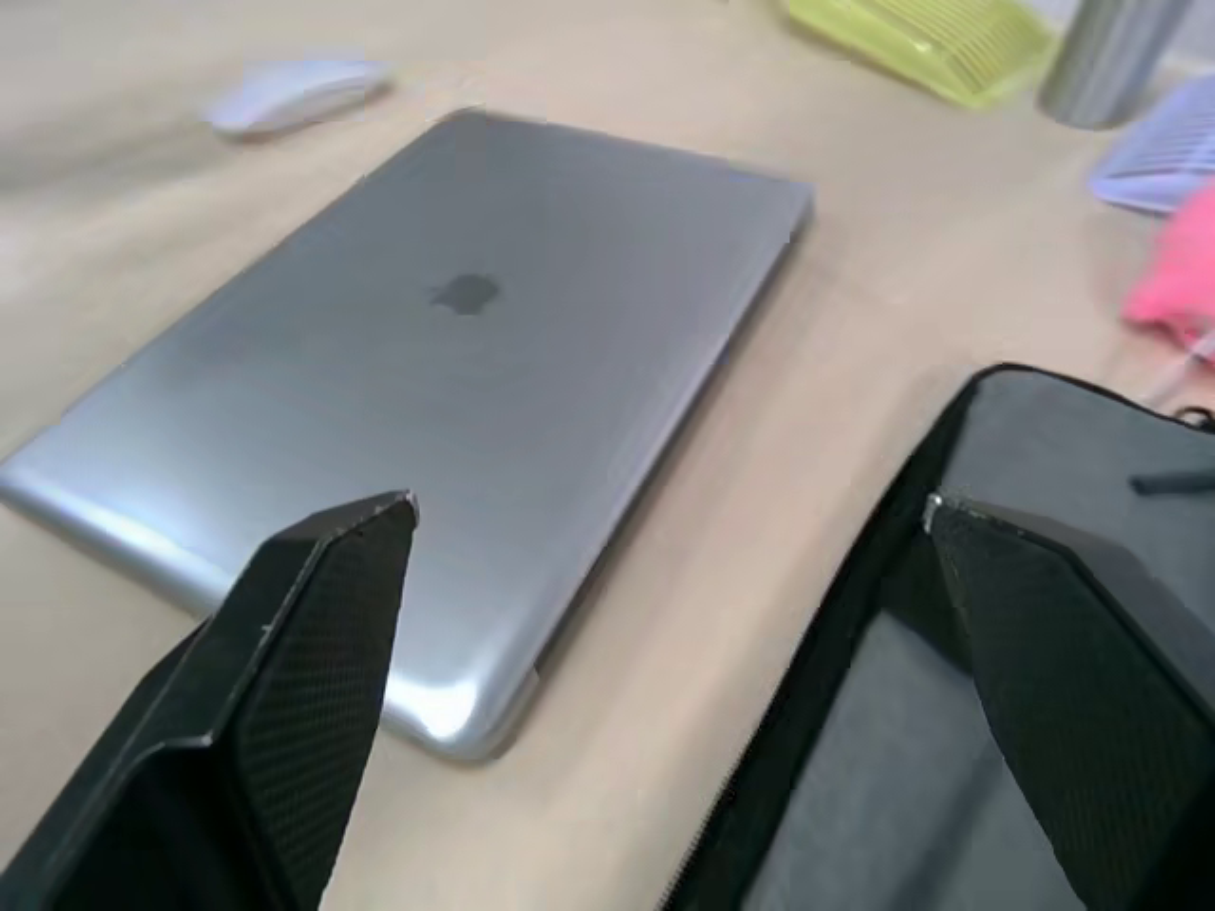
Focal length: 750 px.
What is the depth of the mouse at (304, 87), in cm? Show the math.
Real size ~ 11.2 cm
Edge pixels: (206, 121), (379, 63)
Apparent size = sqrt((379 - 206)**2 + (121 - 63)**2) = 182 px
Depth = focal length * real size / apparent size = 750 * 11.2 / 182 = 46.2 cm
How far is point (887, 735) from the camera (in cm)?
18.4
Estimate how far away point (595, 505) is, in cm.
23.7
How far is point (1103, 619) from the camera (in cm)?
6.8
